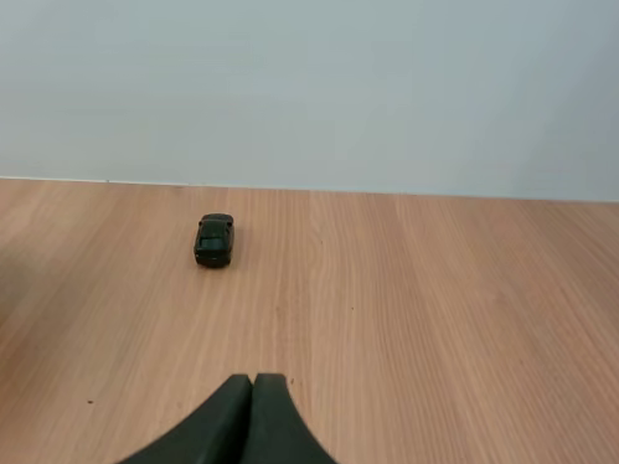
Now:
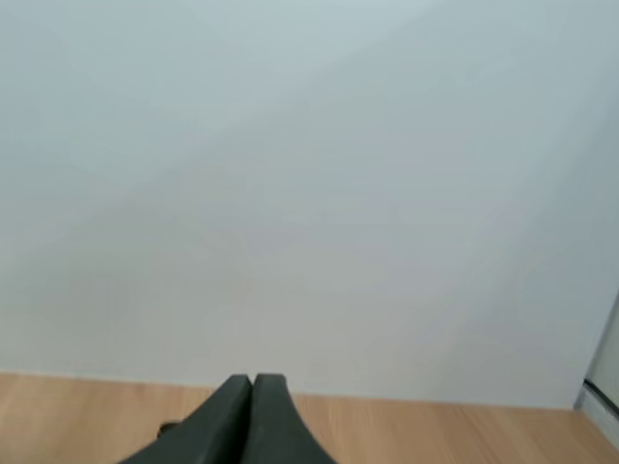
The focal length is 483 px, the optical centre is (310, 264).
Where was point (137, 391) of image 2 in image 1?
[174, 193]
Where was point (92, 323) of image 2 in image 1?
[113, 111]
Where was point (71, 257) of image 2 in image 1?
[74, 21]
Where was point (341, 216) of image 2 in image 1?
out of view
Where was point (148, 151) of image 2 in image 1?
out of view
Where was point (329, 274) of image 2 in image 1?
[395, 26]
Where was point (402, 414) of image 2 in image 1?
[483, 210]
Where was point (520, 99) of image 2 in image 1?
out of view
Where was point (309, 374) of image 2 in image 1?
[371, 166]
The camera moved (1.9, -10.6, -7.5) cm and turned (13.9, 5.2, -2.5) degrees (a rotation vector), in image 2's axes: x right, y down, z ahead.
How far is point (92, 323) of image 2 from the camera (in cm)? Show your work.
Match in image 1: (113, 111)
Lens distortion: small
Without the rotation = (113, 111) rotated by (-13.9, -5.2, 2.5) degrees = (75, 220)
Shift in y = 220 - 323 = -103 px
Pixels from centre = 220 - 264 = -44 px
Depth = (focal length · move down - pixels from centre · move ahead) / shift = (483 · (-10.6) - (-44) · (-7.5)) / (-103) = (-5119.8 - 330) / (-103) = -5449.8 / (-103) = 52.9 cm
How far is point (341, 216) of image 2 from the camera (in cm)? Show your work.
Match in image 1: out of view, so can't triangulate
Depth ≈ 49.4 cm
